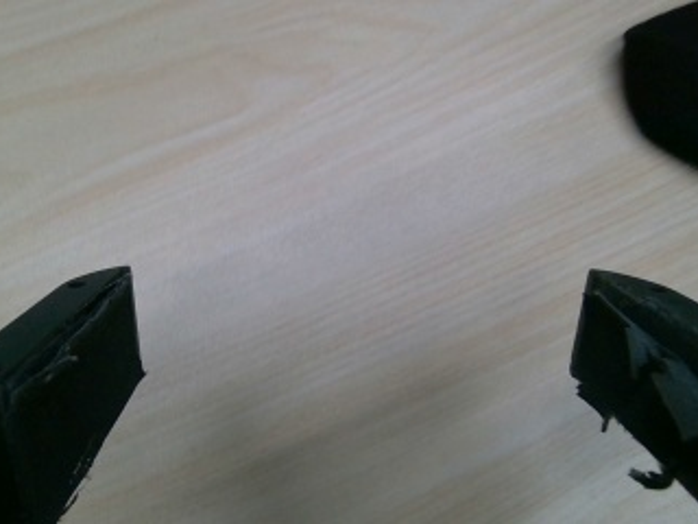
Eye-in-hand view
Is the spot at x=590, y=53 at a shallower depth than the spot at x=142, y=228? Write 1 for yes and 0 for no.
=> 0
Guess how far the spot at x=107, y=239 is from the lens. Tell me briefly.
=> Close to 13.9 centimetres.
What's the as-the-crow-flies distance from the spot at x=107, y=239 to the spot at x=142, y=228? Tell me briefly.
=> Estimated: 1.1 centimetres.
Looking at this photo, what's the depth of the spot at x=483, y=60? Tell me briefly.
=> Looks like 16.5 centimetres.
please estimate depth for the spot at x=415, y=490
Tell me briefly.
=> Maybe 11.9 centimetres.
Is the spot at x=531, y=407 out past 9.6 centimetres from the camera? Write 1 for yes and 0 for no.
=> 1
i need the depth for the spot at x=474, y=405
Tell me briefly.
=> About 12.6 centimetres from the camera.
